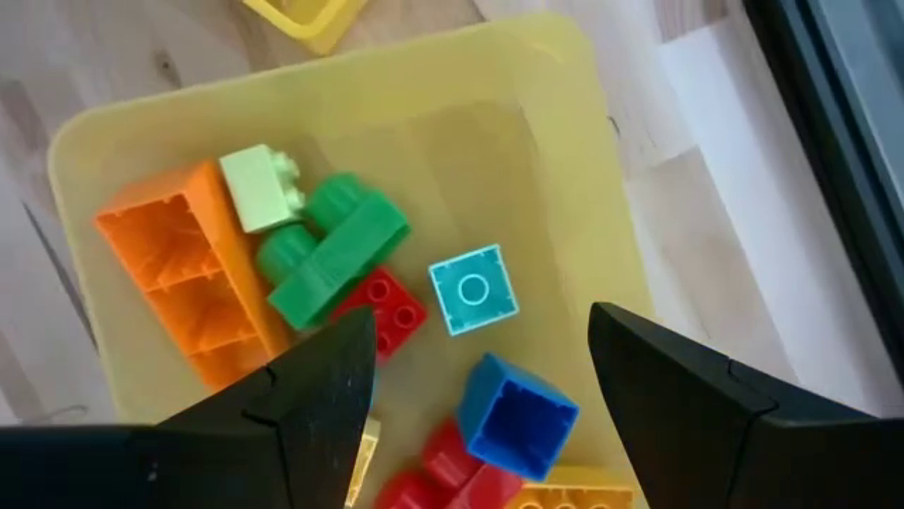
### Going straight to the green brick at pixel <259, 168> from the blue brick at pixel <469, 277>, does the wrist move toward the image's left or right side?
left

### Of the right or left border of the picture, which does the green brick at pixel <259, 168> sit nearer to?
left

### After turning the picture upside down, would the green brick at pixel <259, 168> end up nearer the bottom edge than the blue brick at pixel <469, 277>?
yes

